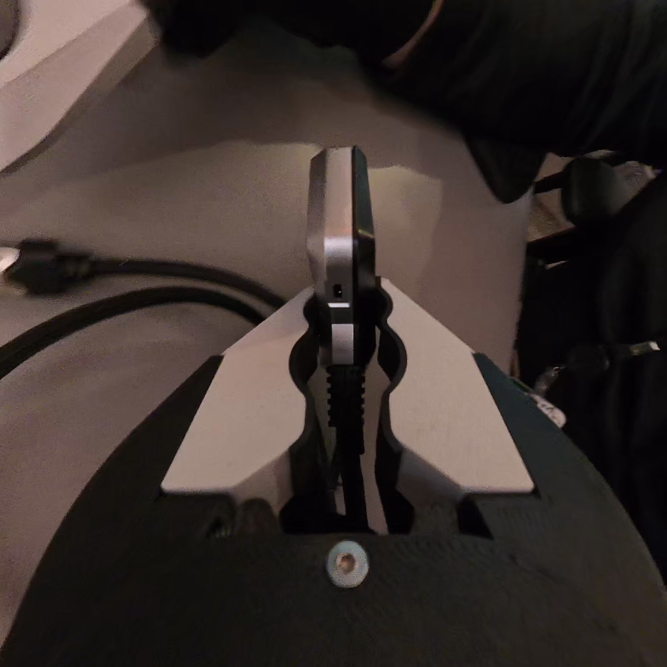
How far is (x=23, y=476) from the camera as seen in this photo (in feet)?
0.486

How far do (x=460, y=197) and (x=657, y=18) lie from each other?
7.35 inches

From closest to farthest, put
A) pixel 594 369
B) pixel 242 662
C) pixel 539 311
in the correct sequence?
pixel 242 662 → pixel 594 369 → pixel 539 311

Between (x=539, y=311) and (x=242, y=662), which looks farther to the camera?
(x=539, y=311)

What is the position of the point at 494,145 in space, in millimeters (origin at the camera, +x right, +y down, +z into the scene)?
(159, -184, 326)

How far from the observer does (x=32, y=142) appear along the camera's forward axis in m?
0.106

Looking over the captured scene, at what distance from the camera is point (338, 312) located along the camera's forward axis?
0.343 ft

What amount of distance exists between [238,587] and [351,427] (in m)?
0.074

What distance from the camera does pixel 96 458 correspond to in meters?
0.161

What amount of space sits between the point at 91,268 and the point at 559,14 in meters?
0.341

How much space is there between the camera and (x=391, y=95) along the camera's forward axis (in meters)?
0.268

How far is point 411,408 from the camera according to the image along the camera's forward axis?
78mm

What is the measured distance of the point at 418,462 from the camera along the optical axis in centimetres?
6.7

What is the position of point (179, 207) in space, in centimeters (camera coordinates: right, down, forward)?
(-7.8, -6.5, 18.1)

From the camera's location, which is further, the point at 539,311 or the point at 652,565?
the point at 539,311

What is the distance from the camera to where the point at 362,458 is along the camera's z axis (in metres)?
0.248

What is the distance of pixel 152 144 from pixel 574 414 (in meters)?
0.378

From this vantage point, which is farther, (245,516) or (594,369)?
(594,369)

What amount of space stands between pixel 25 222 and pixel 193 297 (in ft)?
0.228

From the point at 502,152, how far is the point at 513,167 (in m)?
0.022

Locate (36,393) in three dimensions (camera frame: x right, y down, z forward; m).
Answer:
(-0.120, 0.024, 0.150)

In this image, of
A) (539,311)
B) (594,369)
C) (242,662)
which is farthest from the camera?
(539,311)

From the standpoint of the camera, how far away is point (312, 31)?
189 millimetres
